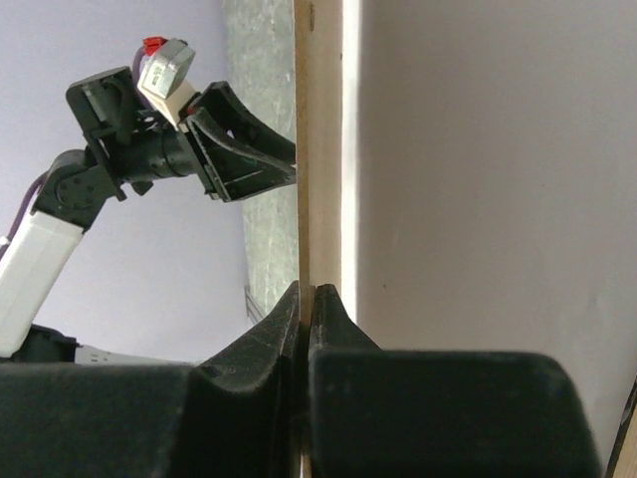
The point at 559,41 appears at a camera distance of 8.2in.
The point at 610,74 appears at a camera distance of 7.4in.
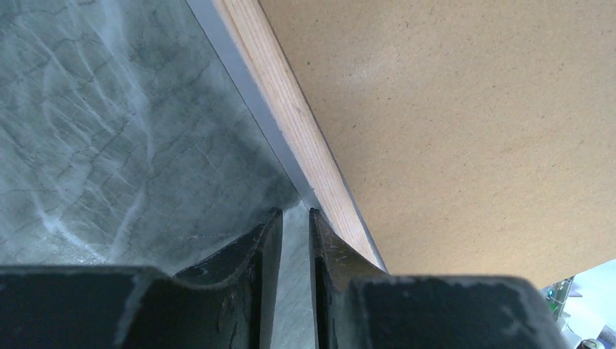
The point at 167,109 appears at a camera distance of 4.2in.
The point at 471,114 appears at a camera distance of 6.4in.
